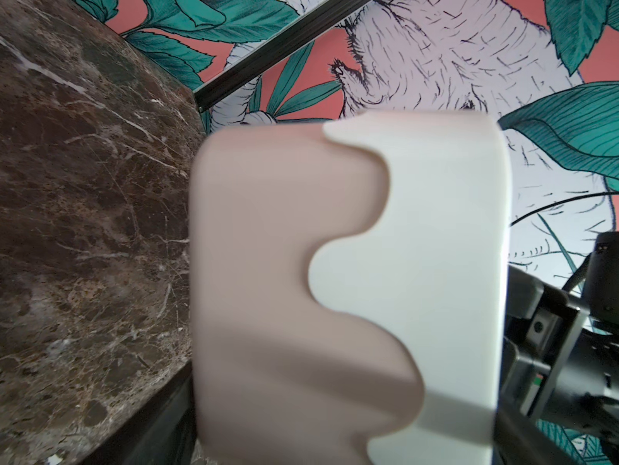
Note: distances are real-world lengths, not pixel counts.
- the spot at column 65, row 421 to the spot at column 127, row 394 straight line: 4 centimeters
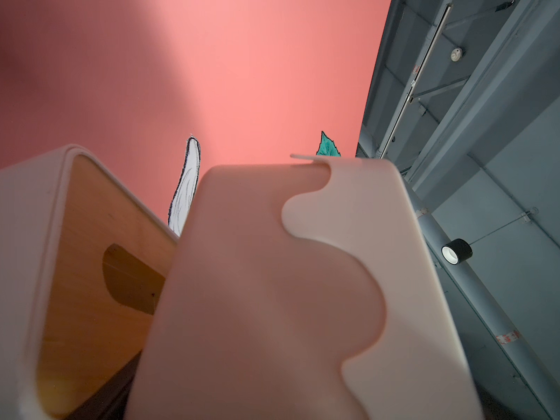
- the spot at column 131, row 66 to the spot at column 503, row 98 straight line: 249 centimeters
